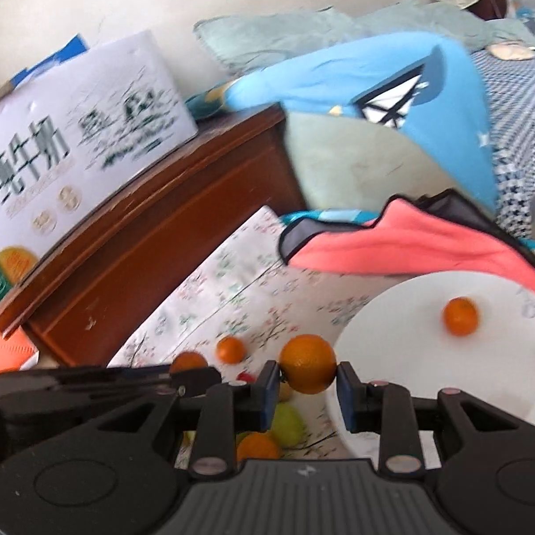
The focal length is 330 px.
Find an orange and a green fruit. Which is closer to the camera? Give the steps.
Orange: pixel (306, 360), depth ≈ 13.6 cm
Green fruit: pixel (287, 426), depth ≈ 23.0 cm
Compare the depths: 13.6 < 23.0
Closer: orange
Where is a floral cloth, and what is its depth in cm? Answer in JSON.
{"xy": [242, 292], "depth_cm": 41.5}
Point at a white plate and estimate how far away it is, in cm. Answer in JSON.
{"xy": [520, 362], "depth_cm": 21.3}
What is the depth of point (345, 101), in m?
0.359
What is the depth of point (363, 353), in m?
0.272
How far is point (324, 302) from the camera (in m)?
0.349
